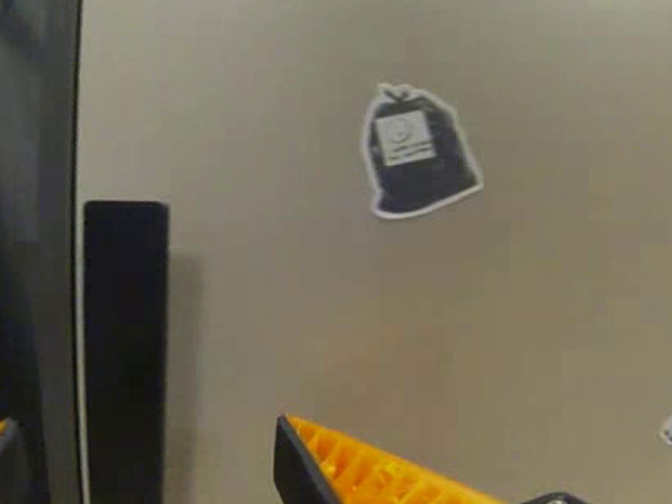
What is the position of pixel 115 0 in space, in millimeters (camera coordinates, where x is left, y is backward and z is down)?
(87, -185, -122)

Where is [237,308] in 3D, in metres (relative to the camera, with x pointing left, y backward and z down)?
(0.037, -0.197, 0.025)

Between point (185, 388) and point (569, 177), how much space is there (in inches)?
6.98

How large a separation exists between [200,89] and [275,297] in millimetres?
95

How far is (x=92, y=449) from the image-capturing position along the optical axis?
0.575 ft

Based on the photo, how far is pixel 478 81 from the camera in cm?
18.7

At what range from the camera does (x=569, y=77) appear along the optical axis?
0.186m

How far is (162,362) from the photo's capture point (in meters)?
0.173

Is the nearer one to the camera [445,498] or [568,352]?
[445,498]

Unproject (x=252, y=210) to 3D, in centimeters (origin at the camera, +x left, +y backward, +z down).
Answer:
(3.1, -19.4, -1.8)

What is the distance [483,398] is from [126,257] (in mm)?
151

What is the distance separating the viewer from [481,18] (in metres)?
0.184

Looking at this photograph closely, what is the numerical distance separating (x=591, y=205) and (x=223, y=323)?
154 millimetres

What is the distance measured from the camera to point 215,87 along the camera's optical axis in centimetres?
18.9

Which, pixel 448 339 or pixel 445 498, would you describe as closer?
pixel 445 498

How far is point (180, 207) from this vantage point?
19.4 cm

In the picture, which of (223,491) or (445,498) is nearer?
(445,498)

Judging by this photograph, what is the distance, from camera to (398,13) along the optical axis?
0.605 feet

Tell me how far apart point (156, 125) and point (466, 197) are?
12.4cm

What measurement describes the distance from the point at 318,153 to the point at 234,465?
147 millimetres

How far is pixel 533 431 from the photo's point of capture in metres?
0.201
